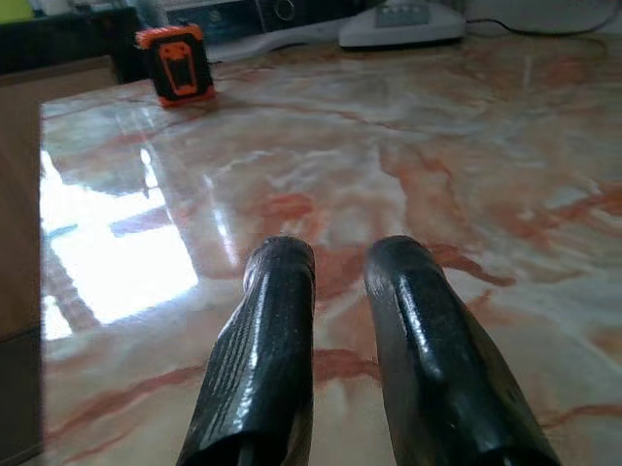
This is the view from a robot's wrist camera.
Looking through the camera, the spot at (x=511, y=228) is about 23.4 cm away.
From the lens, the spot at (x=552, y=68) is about 50.6 cm away.
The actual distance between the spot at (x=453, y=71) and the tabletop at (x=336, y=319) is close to 47.6 cm.
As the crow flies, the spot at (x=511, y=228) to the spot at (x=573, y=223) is 3.6 cm.
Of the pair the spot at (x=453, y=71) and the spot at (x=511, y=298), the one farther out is the spot at (x=453, y=71).
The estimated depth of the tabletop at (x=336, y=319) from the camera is 18.9 cm.
